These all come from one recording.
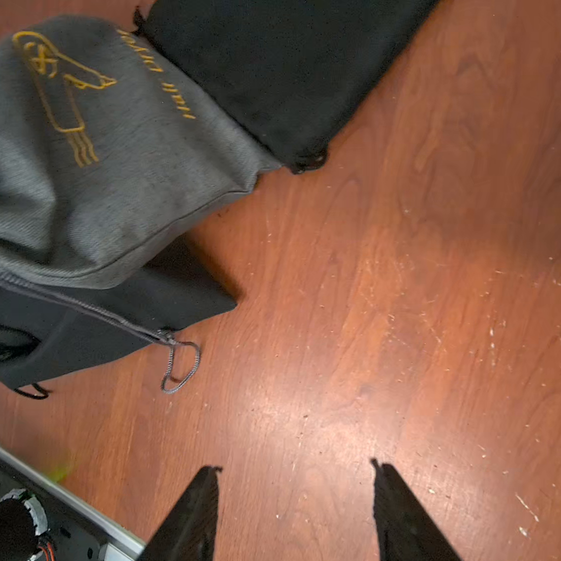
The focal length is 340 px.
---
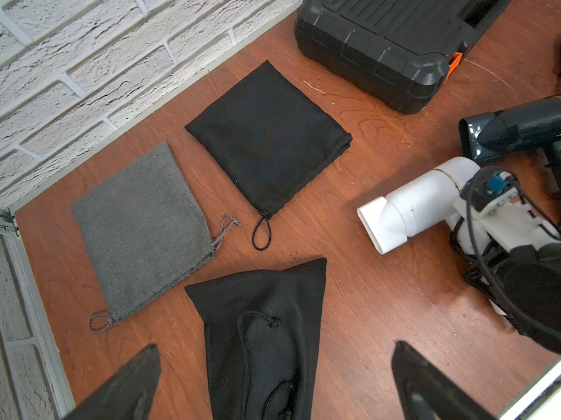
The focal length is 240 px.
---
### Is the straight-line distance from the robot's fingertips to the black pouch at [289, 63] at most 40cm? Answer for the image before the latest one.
Yes

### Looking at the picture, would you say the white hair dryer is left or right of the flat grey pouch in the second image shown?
Right

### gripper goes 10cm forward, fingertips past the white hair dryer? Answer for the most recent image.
No

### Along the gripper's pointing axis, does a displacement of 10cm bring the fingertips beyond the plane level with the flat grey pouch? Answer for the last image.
No

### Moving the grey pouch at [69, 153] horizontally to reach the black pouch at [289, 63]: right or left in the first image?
Right

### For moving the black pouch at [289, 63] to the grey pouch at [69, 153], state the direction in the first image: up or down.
Down

